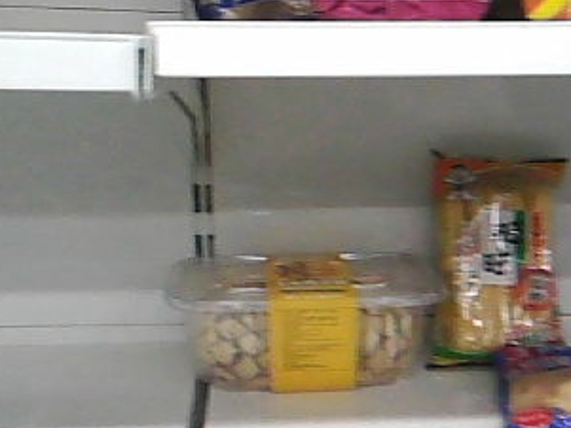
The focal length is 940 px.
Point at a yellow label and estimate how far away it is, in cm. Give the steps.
Location: (313, 294)
Edges: (269, 325), (357, 321)
Apparent size = √((357 − 269)² + (325 − 321)²) = 88 px
Physical size ≈ 7.1 cm
Distance from the camera = focal length × physical size / apparent size = 940 × 7.1 / 88 = 75.8 cm
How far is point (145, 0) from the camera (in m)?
0.847
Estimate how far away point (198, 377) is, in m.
0.842
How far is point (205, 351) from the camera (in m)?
0.791
